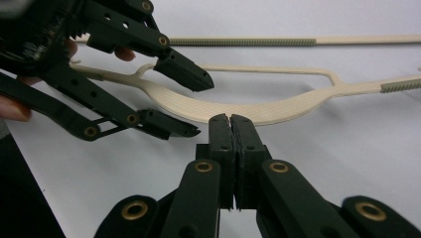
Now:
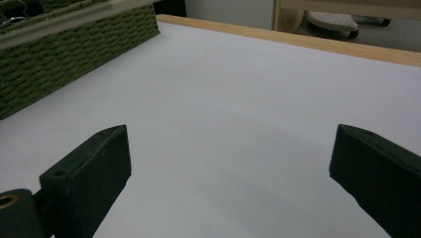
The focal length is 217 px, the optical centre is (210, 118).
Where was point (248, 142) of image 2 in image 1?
[380, 111]
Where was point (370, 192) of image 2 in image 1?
on the gripper
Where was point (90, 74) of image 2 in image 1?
out of view
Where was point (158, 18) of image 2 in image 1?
out of view
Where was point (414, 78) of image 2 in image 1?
out of view
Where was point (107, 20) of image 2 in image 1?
out of view
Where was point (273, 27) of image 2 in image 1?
out of view
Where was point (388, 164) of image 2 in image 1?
on the gripper
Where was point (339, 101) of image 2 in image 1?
out of view
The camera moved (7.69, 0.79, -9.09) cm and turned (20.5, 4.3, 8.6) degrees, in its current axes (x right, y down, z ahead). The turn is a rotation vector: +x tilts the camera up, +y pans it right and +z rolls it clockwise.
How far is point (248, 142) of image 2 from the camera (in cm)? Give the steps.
In image 1: (380, 111)
Lens distortion: small
Without the rotation = (380, 111) rotated by (-20.5, -4.3, -8.6) degrees = (363, 165)
Disparity in x = 363 − 248 = 115 px
Pixels from centre = 363 − 210 = 153 px
Depth = (focal length × move right − pixels from centre × move ahead) ÷ disparity = (217 × 7.69 − 153 × (-9.09)) ÷ 115 = (1668.73 − (-1390.77)) ÷ 115 = 3059.5 ÷ 115 = 26.6 cm
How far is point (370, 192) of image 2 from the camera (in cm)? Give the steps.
In image 1: it moves with the camera, so can't triangulate
Estimated depth ≈ 7.6 cm
